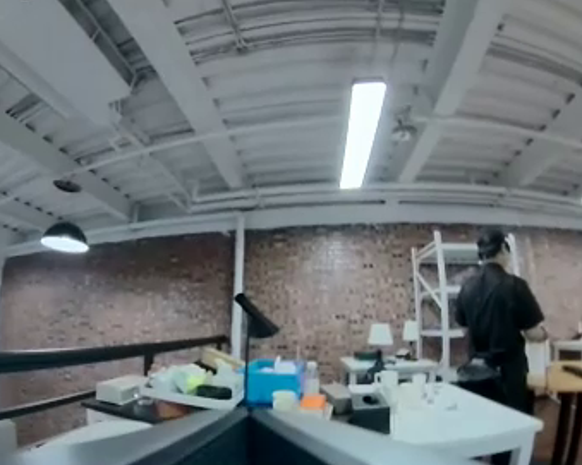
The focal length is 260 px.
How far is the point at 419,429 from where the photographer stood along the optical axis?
0.68 metres

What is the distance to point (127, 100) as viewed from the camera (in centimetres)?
194.0

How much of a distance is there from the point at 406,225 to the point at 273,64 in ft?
7.82

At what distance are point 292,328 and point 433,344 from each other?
5.483 ft

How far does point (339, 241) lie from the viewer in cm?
325.4

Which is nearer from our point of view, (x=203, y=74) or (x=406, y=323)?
(x=203, y=74)

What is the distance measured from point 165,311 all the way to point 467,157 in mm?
4298

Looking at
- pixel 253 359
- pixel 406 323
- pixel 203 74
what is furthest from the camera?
pixel 253 359

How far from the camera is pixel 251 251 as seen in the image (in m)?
3.30

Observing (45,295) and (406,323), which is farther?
(45,295)

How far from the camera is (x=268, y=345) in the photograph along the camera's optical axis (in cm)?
282.7

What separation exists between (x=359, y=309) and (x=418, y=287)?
73.1cm

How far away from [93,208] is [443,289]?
5.09 meters

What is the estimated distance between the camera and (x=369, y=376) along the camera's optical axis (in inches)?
67.17

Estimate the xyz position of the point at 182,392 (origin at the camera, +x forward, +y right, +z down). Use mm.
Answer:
(802, -403, 602)

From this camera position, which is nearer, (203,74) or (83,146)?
(203,74)

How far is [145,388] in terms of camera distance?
756mm

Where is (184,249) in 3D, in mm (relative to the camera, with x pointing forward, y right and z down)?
(3399, -1471, 207)

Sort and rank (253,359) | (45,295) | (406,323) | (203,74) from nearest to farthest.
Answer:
(203,74) → (406,323) → (253,359) → (45,295)

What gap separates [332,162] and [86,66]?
256.1 cm

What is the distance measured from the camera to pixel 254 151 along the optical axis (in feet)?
9.51

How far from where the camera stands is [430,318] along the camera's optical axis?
9.216 ft

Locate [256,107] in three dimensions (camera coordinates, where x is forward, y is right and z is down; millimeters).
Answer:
(2303, -283, -1146)
